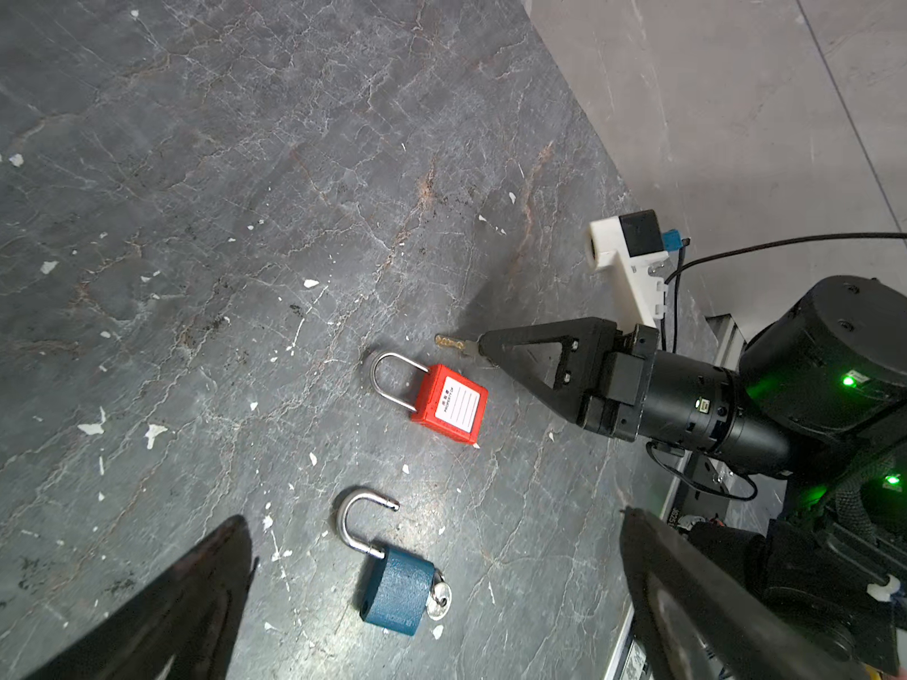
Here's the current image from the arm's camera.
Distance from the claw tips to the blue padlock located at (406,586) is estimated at 166 mm.
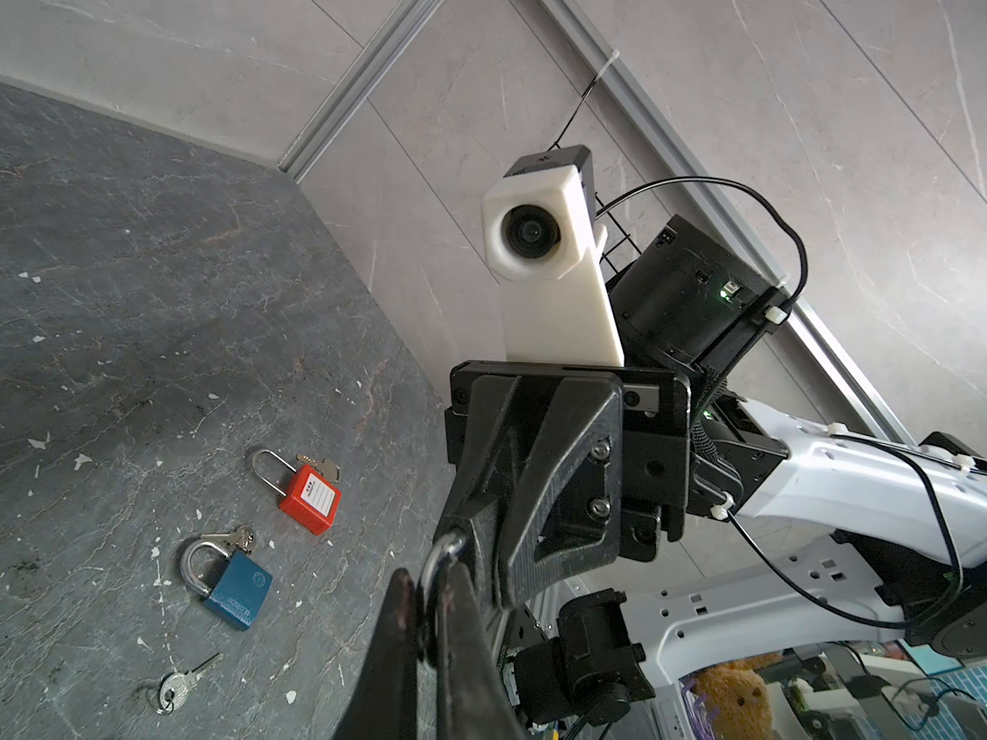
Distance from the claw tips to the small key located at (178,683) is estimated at 248 mm.
